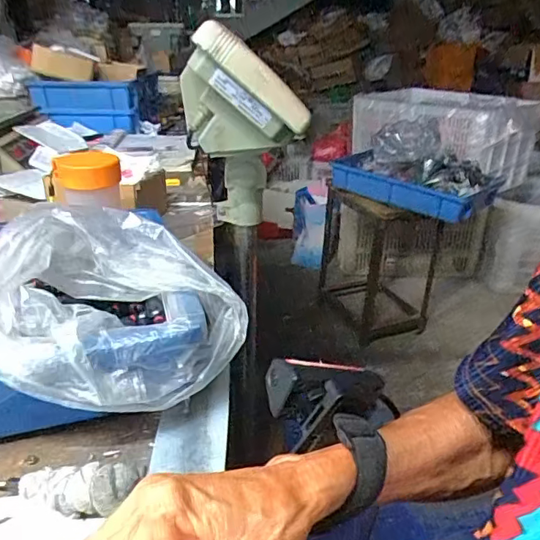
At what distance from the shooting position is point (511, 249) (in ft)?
6.123

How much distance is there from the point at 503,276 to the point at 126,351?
1829 mm

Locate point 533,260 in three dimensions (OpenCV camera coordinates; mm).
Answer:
(969, -35, 1884)

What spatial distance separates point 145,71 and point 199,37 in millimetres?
1183

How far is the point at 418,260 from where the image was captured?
2.028 m

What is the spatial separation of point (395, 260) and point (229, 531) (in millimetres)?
1856

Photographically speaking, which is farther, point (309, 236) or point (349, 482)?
point (309, 236)

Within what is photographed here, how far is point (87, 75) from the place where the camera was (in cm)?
143.5

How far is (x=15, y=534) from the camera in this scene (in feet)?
0.983

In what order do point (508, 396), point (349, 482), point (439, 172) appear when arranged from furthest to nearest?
point (439, 172) → point (508, 396) → point (349, 482)

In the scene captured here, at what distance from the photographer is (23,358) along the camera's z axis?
1.064 ft

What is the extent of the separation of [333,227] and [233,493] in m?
1.780

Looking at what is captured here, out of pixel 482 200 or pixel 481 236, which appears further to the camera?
pixel 481 236

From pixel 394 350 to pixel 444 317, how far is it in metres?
0.265

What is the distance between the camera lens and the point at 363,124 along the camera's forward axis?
1.925 metres

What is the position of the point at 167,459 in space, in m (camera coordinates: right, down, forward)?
(-0.071, 0.131, 0.349)

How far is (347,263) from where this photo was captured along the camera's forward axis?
6.926 ft

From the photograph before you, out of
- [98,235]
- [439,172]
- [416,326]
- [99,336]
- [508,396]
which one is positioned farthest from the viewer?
[416,326]

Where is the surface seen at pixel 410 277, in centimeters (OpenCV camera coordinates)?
(55.2, 3.1, 201.6)

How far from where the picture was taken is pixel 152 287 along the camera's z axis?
1.386ft

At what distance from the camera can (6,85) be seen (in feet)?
4.202

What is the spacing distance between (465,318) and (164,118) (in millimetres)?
1206

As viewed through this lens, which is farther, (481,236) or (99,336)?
(481,236)
